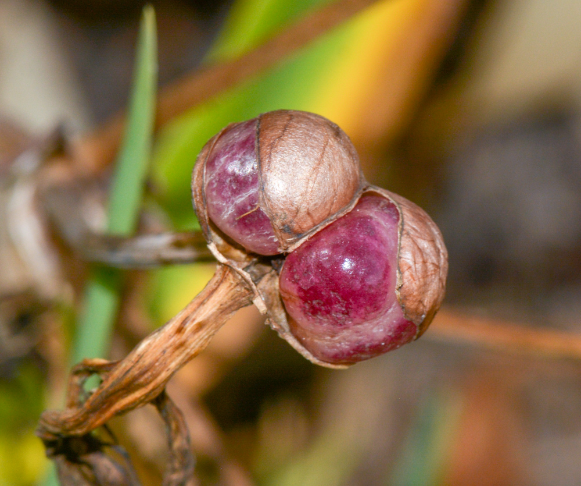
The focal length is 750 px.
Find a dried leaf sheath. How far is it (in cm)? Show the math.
Position in the image: (153, 359)
Edge pixels: (43, 439), (246, 284)
Span in pixels = sqrt((246 - 43)**2 + (439 - 284)**2) = 255 px
Real span ~ 1.3 cm
Depth = focal length * real span / span in pixels = 750 * 1.3 / 255 = 3.8 cm
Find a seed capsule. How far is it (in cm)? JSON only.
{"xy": [275, 180], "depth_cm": 3.6}
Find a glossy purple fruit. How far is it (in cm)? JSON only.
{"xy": [348, 287], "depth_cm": 3.7}
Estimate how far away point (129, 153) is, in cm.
5.2
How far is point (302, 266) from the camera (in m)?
0.037
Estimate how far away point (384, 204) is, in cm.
3.9
